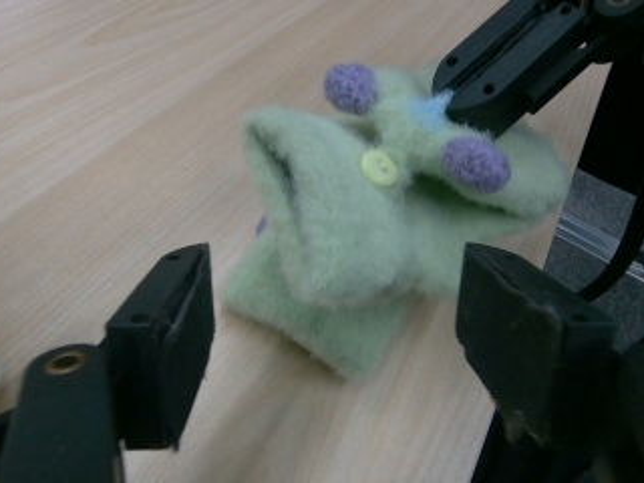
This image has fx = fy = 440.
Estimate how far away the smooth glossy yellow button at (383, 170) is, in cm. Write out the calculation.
Real span ≈ 1.1 cm
Edges: (365, 153), (394, 181)
Apparent span = √((394 - 365)² + (181 - 153)²) = 40 px
Distance from the camera = focal length × real span / apparent span = 440 × 1.1 / 40 = 12.1 cm
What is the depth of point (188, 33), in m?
0.256
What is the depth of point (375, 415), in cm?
14.8
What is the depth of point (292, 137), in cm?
11.0
